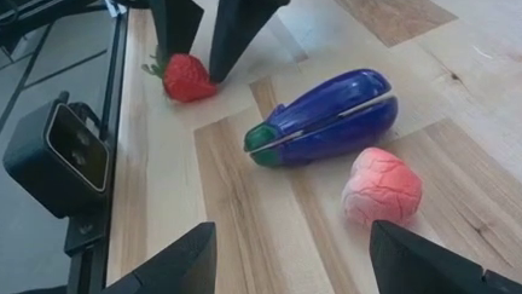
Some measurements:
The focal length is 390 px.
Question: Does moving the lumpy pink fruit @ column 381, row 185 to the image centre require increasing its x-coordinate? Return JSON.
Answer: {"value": "no"}

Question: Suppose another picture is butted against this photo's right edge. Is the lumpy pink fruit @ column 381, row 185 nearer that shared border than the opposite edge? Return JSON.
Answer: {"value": "yes"}

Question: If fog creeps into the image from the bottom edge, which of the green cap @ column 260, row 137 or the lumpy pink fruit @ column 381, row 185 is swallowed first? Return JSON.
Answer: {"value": "the lumpy pink fruit"}

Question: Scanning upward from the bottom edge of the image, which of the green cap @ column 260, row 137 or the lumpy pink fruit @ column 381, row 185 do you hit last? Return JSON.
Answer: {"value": "the green cap"}

